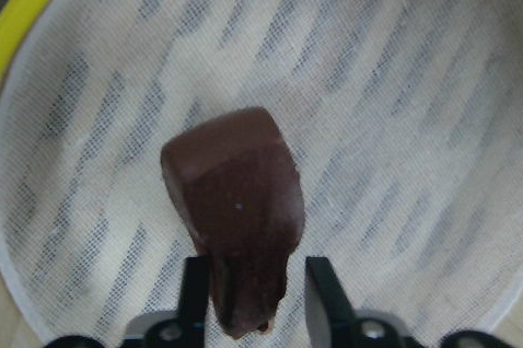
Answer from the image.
Operator: Find the gripper displacement, left-right and up-down in the camera view, that aligns it with the dark reddish-brown blocky bun at (x=237, y=198). (Unit: centimetres) Format: JSON Count right and up as positive.
Robot: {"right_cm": -0.7, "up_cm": 3.6}
